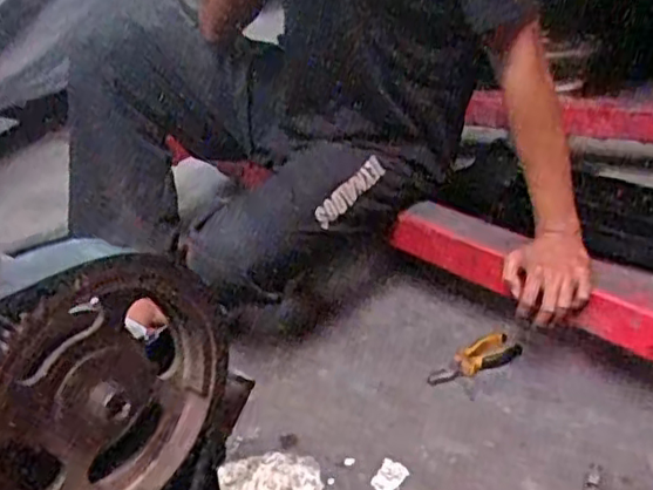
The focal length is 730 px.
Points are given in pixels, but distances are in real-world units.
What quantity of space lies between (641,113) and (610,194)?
25.8cm

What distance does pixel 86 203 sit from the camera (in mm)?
1239

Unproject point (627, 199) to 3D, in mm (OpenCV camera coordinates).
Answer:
(555, -83, 1342)

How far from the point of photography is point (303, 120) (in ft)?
3.778

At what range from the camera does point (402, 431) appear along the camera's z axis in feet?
3.359

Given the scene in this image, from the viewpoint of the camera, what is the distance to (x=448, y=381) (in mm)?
1092

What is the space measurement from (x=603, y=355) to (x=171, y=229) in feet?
2.322

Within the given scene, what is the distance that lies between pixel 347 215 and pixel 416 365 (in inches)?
10.18

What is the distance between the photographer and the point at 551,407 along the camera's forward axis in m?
1.030

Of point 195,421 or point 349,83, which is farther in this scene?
point 349,83

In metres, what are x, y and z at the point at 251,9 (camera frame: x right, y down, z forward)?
(-0.110, -0.345, 1.066)

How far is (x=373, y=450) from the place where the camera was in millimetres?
1003

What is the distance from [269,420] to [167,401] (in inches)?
29.84

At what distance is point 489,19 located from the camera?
83.1cm

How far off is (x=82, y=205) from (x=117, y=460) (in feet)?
3.306

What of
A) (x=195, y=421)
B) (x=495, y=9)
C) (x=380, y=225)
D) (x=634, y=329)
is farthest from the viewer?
(x=380, y=225)

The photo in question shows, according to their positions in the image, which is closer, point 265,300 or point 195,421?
point 195,421

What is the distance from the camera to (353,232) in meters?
1.154

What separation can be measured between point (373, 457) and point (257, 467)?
6.26 inches

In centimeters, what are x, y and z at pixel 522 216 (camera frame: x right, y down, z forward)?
(32.8, -4.8, 122.0)

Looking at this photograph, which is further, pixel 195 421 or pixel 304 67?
pixel 304 67

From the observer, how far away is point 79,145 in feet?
3.905

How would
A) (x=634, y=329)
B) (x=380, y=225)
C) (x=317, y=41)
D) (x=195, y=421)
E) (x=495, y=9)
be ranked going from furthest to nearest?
(x=380, y=225) > (x=317, y=41) > (x=634, y=329) > (x=495, y=9) > (x=195, y=421)
